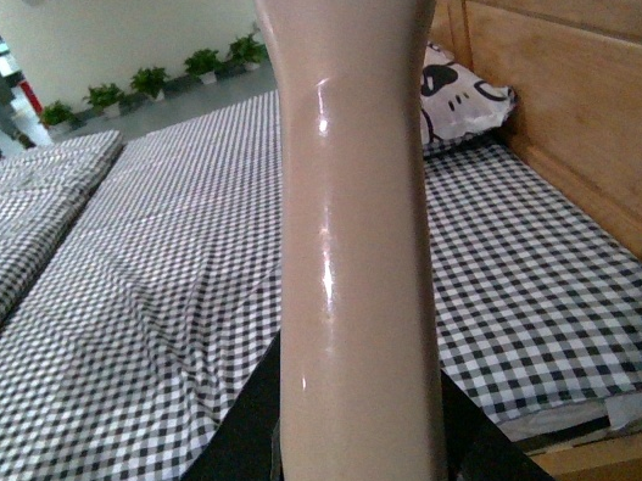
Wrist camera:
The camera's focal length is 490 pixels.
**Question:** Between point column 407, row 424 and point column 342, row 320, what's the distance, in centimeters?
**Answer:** 1.7 cm

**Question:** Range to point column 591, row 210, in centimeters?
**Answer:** 68.2 cm

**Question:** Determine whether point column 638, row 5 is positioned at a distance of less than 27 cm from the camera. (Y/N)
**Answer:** N

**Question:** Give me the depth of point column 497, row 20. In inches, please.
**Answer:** 31.4 in

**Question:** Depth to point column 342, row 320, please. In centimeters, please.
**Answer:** 7.2 cm

